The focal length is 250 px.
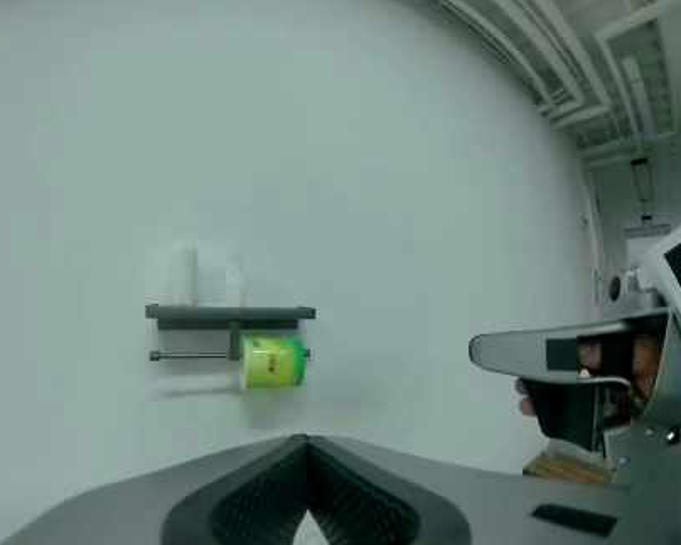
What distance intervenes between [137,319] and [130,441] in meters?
0.254

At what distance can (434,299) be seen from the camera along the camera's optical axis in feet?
2.306

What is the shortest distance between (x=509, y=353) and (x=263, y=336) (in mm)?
449

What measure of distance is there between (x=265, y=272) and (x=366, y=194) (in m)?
0.314

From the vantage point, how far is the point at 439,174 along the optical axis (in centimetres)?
76.1

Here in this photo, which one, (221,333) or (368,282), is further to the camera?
(368,282)

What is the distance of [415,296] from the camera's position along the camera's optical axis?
672mm

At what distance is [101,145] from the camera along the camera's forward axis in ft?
1.205

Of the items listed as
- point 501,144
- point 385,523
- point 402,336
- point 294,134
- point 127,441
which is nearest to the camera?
point 385,523

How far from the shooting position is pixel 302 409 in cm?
50.5

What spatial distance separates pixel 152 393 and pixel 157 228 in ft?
1.055

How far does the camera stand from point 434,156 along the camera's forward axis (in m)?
0.761

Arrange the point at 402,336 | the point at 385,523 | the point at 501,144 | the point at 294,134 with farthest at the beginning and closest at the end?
the point at 501,144, the point at 402,336, the point at 294,134, the point at 385,523

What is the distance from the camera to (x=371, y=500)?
5.9 cm

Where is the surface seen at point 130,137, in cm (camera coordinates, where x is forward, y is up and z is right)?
(39.7, 29.5, -40.7)

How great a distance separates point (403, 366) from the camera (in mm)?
639

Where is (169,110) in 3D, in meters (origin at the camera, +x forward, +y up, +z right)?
(0.437, 0.361, -0.344)

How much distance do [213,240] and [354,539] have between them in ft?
1.632

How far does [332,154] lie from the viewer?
59.9 cm

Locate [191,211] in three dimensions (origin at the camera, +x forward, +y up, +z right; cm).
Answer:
(44.4, 12.6, -28.3)

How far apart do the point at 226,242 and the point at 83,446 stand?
1.719 feet

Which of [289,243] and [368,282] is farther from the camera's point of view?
[368,282]

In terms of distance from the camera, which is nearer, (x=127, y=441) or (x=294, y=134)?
(x=127, y=441)
